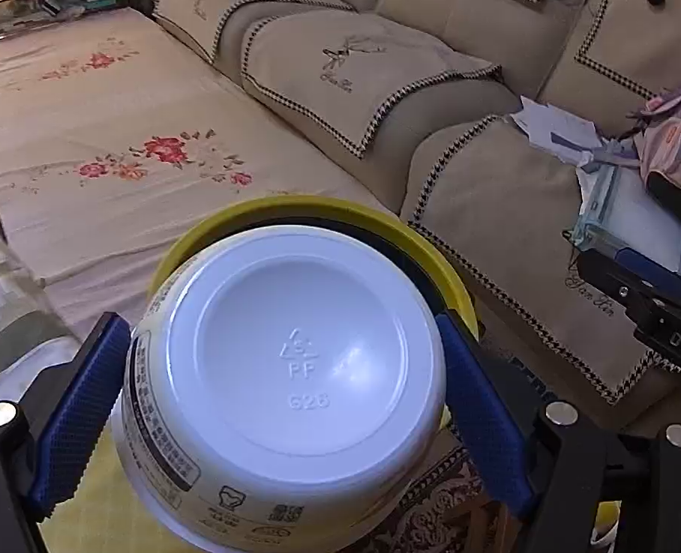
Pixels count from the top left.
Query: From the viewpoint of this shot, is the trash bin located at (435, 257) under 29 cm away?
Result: no
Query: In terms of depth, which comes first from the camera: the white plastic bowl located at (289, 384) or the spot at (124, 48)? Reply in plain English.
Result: Looks like the white plastic bowl located at (289, 384).
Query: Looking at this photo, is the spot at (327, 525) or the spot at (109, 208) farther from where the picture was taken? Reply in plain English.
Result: The spot at (109, 208) is deeper.
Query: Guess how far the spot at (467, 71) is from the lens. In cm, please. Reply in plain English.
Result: That's 116.0 cm.
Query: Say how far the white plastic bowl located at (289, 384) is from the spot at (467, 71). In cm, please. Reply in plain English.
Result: The distance is about 127.6 cm.
